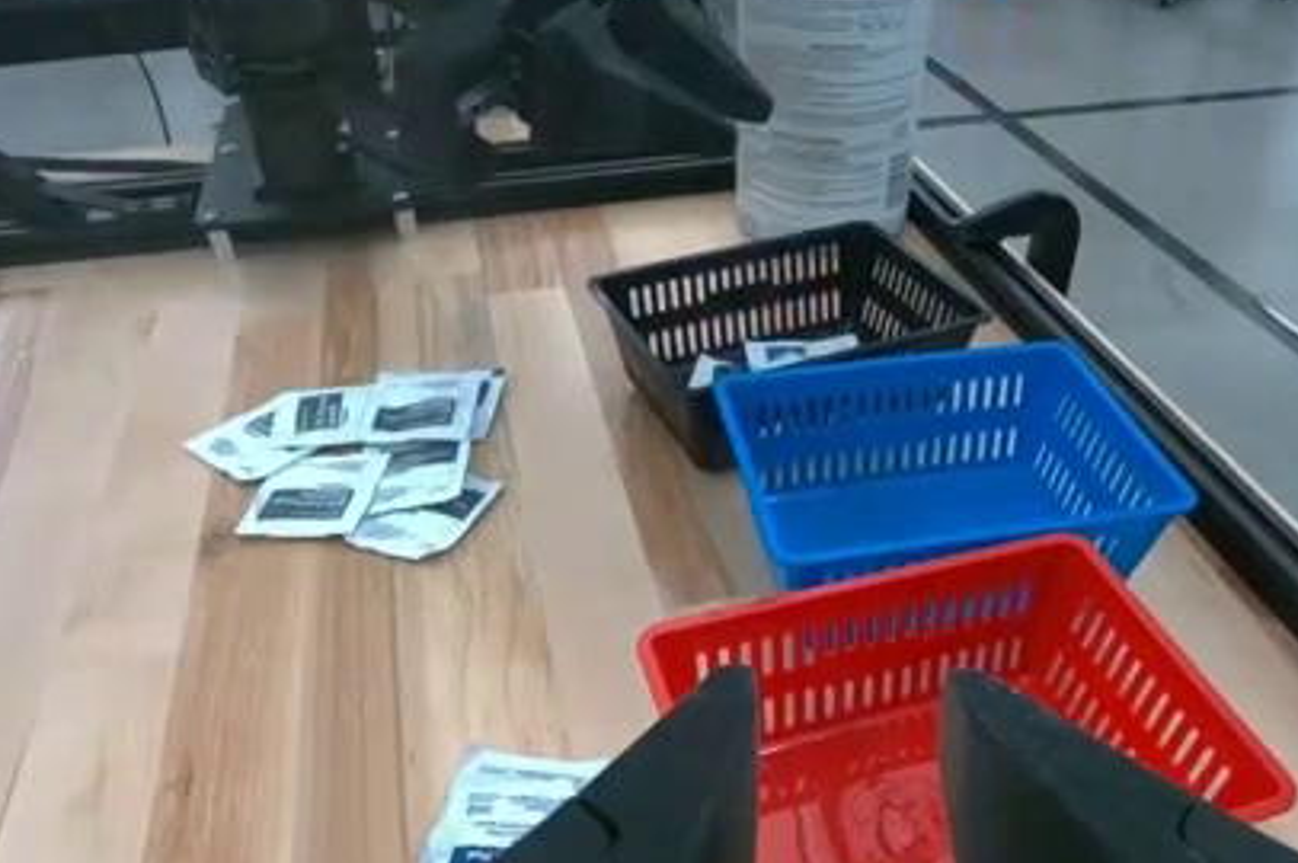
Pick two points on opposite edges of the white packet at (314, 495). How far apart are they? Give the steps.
Physical size ≈ 5.0 cm
Edges: (257, 495), (372, 495)
Apparent size = 372 − 257 = 115 px
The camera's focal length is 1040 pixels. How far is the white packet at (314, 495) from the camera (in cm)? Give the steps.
Depth = focal length × physical size / apparent size = 1040 × 5.0 / 115 = 45.2 cm
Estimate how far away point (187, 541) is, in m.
0.420
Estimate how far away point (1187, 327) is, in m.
2.174
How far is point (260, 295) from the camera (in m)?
0.577
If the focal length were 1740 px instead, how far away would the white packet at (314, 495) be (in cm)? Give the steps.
Depth = focal length × physical size / apparent size = 1740 × 5.0 / 115 = 75.7 cm
